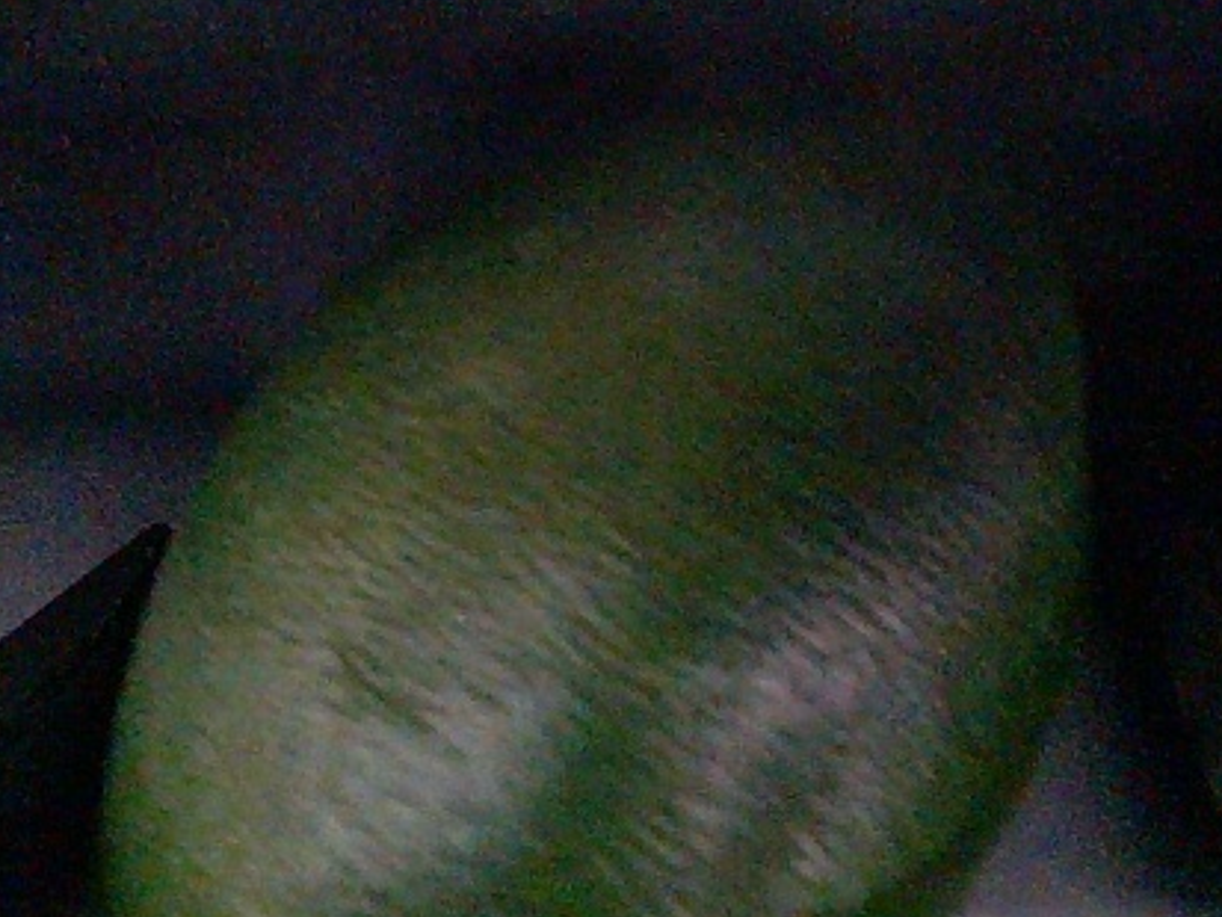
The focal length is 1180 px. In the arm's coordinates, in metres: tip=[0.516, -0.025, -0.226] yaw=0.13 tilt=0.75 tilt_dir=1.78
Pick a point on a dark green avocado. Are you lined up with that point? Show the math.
Dark green avocado: pixel (613, 604)
Where the gripper would land if lowered straight down: (646, 556)
Offset right in the image ≈ -0.002 m
Offset up in the image ≈ -0.003 m
Image right, in the arm's axes = (cos(yaw), sin(yaw)) = (cos(0.13), sin(0.13)) = (0.992, 0.130)
Image up, in the arm's axes = (-sin(yaw), cos(yaw)) = (-0.130, 0.992)
Move = offset right · image right + offset up · image up = -0.002 · (0.992, 0.130) + (-0.003) · (-0.130, 0.992) = (-0.002, -0.003) m
Goal = tip + move = (0.516, -0.025) + (-0.002, -0.003) = (0.514, -0.028) m
Distance to move = √((-0.002)² + (-0.003)²) = 0.004 m
Lined up (within 0.02 m)? 0.004 < 0.02, so yes
